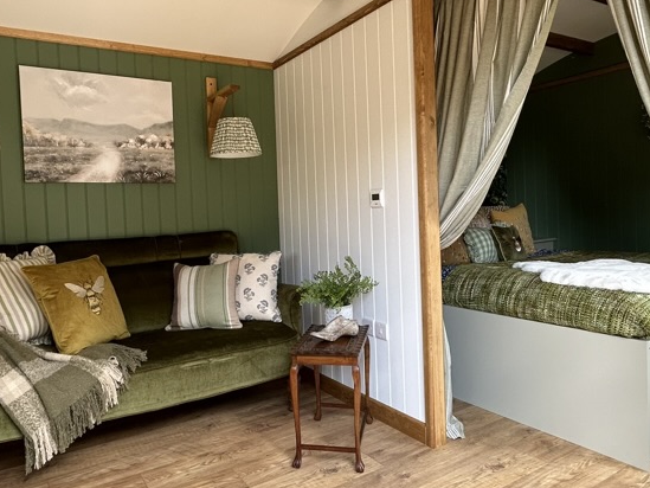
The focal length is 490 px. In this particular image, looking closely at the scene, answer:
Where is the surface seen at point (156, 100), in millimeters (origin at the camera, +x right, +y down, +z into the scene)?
(-1185, -1007, 3342)

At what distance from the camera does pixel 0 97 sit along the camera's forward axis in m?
2.82

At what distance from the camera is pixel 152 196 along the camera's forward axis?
3.39m

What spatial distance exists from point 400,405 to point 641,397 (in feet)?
3.67

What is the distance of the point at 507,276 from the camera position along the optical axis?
2.96m

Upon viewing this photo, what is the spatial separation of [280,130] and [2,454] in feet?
9.05

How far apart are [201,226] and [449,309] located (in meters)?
1.83

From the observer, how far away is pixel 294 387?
2348 millimetres

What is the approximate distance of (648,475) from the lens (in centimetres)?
231

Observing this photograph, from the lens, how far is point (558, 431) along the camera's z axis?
268 cm

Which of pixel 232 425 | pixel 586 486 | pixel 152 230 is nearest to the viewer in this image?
pixel 586 486

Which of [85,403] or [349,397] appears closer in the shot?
[85,403]

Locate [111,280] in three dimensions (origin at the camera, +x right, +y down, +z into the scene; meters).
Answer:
(-1.33, 0.22, 2.99)

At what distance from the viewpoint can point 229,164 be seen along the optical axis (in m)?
3.70

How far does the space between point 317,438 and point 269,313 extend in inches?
32.0

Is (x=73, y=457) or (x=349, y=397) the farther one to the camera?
(x=349, y=397)

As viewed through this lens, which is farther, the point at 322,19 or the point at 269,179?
the point at 269,179

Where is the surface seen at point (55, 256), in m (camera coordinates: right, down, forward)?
(-1.63, 0.07, 2.86)

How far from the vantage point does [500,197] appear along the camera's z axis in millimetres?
5307

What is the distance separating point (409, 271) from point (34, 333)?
1.99 metres

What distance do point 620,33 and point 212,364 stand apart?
2.41m

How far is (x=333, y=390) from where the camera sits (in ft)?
10.9

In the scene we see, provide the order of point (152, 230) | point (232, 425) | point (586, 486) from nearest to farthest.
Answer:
point (586, 486)
point (232, 425)
point (152, 230)
